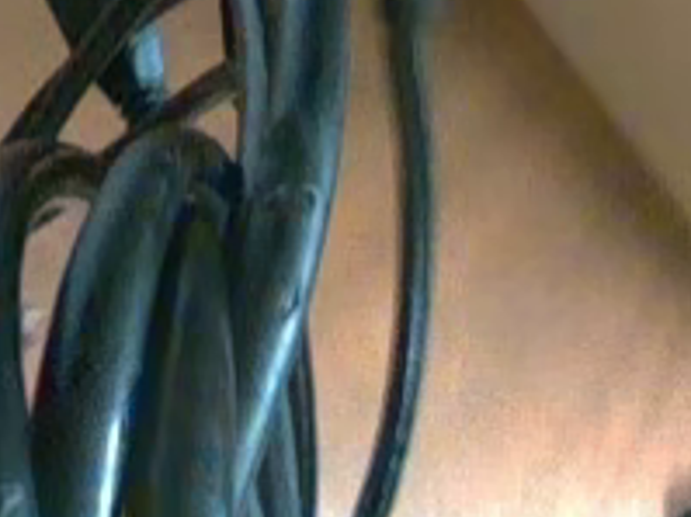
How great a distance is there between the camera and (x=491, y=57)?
2.525 ft

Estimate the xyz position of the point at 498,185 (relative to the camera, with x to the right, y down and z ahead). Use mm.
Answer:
(87, -43, 704)

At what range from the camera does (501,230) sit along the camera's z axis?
685 mm

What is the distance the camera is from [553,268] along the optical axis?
0.706 m

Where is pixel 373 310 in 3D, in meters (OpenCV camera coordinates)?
(0.011, 0.026, 0.571)

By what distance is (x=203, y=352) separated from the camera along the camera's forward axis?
3.12 inches

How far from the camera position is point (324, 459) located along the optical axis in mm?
503

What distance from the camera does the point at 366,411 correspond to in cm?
53.5

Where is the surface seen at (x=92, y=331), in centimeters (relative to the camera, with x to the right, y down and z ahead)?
(-1.8, 0.5, 7.6)

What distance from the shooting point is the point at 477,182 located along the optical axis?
2.267 ft

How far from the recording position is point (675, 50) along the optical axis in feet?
2.670

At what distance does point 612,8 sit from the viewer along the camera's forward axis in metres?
0.820
